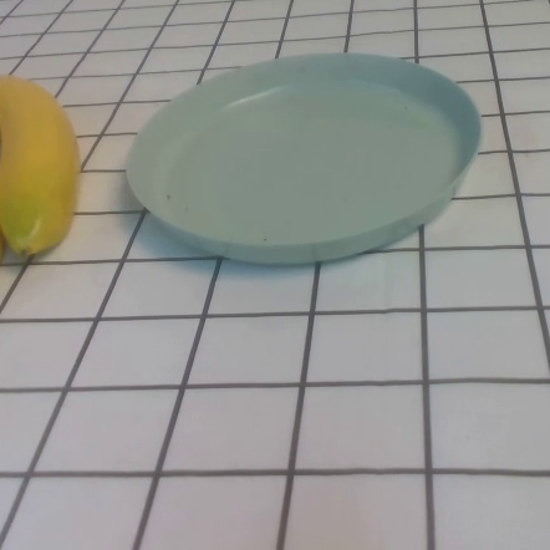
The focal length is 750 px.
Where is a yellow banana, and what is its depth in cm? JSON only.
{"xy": [9, 108], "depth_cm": 40.1}
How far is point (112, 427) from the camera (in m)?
0.29
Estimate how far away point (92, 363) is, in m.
0.32
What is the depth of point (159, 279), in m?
0.36
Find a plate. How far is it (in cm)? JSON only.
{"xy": [316, 157], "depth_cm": 41.8}
